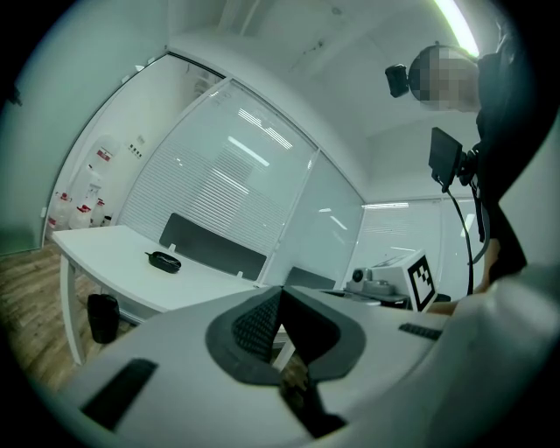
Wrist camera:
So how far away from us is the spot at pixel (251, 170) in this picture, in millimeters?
1038 millimeters.
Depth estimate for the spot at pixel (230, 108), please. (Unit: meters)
0.899 meters.
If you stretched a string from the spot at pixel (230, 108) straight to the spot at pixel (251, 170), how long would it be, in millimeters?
609 millimeters.
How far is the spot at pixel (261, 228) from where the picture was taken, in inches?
42.8 inches.
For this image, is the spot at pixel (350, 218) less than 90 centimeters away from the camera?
No.
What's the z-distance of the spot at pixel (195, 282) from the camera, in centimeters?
56.3 centimeters.
